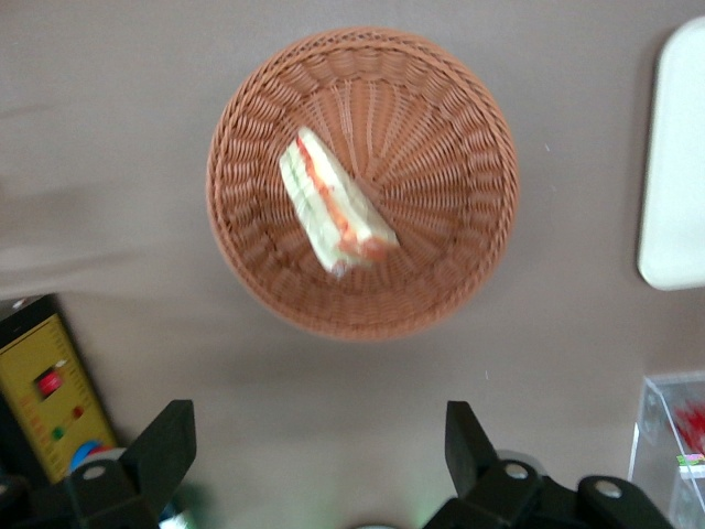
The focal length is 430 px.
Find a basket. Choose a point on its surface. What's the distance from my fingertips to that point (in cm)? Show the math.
Where the fingertips would meet: at (323, 407), depth ≈ 16.3 cm
Basket: at (414, 127), depth ≈ 42.1 cm
Ahead = object depth - fingertip depth = 42.1 - 16.3 = 25.8 cm
Right of the fingertips ≈ 7.0 cm
Down from the fingertips ≈ -19.3 cm
Total distance = √(ahead² + right² + down²) = √(25.8² + 7.0² + (-19.3)²) = 33.0 cm
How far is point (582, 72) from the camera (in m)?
0.412
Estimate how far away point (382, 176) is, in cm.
43.4
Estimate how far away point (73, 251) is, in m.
0.485
